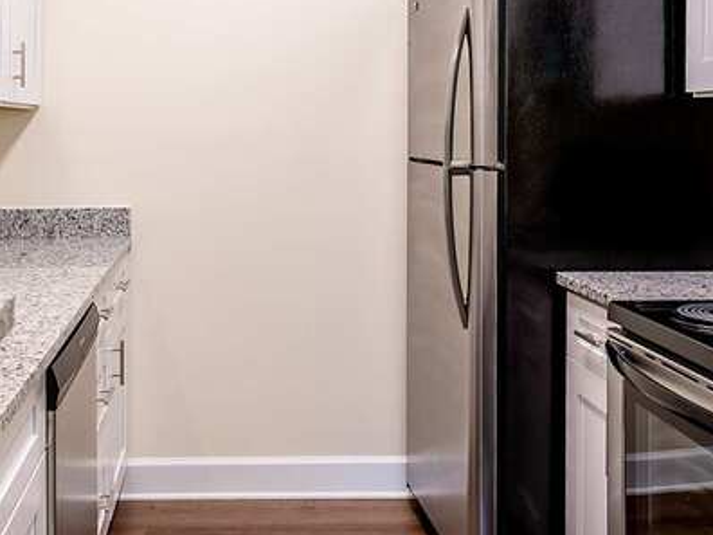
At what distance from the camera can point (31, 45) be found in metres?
3.77

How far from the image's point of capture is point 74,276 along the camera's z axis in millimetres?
3095

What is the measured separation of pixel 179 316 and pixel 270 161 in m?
0.60

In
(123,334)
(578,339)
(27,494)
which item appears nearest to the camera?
(27,494)

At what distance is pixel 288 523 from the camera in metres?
3.92

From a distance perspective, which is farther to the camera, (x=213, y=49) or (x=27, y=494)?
(x=213, y=49)

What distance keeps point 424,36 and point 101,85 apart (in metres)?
1.09

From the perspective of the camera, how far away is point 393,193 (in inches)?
164

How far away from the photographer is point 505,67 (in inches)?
120

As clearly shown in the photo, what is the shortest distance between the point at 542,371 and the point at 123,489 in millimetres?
1672

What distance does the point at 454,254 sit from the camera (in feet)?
10.9

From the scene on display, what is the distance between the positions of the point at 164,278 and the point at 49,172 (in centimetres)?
50

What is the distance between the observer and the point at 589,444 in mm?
2866

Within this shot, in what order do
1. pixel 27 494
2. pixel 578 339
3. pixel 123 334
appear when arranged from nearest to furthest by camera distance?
1. pixel 27 494
2. pixel 578 339
3. pixel 123 334

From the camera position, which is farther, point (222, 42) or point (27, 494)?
point (222, 42)

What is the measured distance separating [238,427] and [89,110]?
115 centimetres

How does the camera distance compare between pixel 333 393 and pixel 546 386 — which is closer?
pixel 546 386

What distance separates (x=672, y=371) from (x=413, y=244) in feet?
5.88

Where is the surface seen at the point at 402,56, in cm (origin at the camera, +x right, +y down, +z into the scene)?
(15, -70, 414)

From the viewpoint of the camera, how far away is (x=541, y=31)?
3.05 m

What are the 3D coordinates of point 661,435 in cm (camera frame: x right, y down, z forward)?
(57, 31, 233)

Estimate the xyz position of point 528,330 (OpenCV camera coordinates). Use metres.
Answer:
(0.43, 0.16, 3.09)

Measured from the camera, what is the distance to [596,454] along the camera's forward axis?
2813 millimetres
